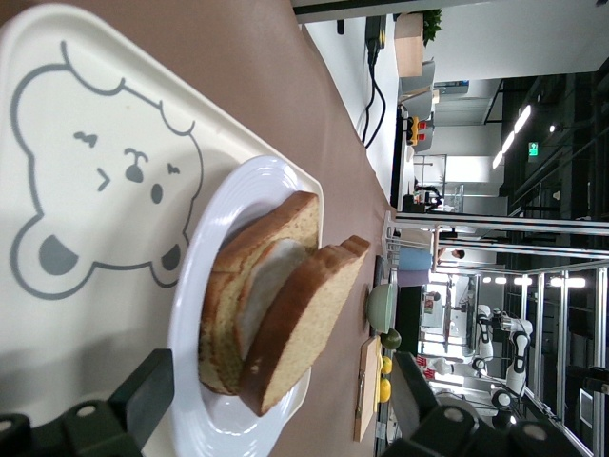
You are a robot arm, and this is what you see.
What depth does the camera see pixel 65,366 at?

Pixel 65,366 sits about 151 millimetres away.

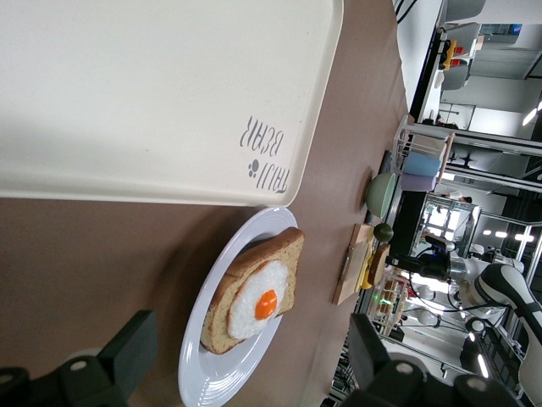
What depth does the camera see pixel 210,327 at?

Pixel 210,327 sits about 302 millimetres away.

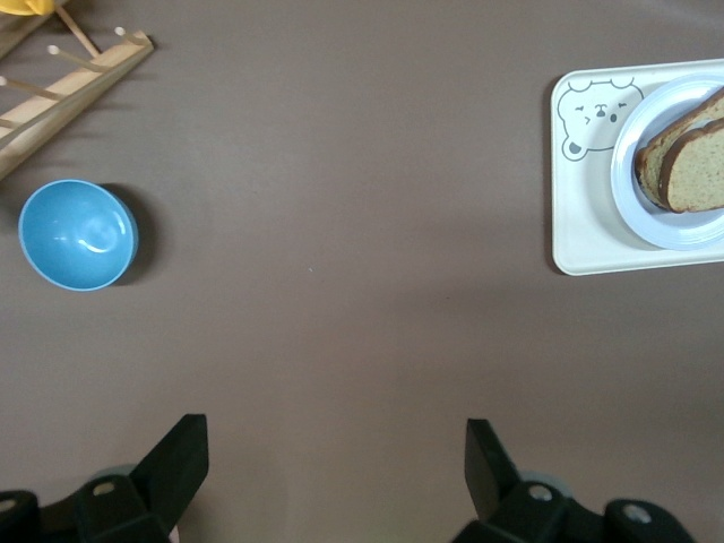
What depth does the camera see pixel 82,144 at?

Pixel 82,144 sits about 561 millimetres away.

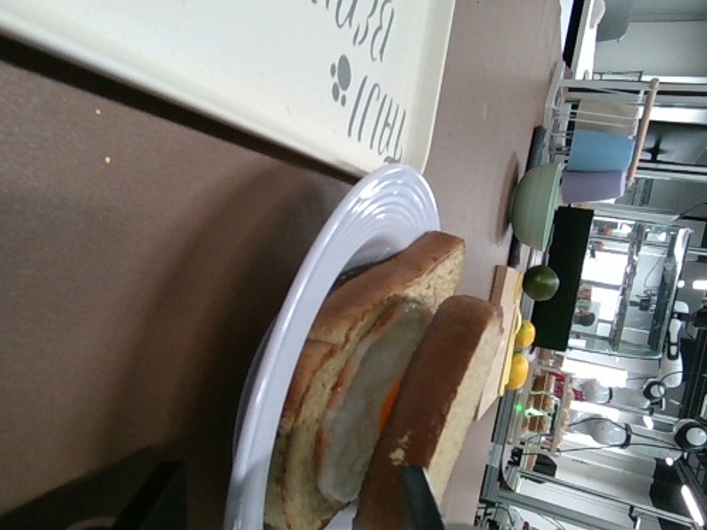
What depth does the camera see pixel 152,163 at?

Pixel 152,163 sits about 140 millimetres away.

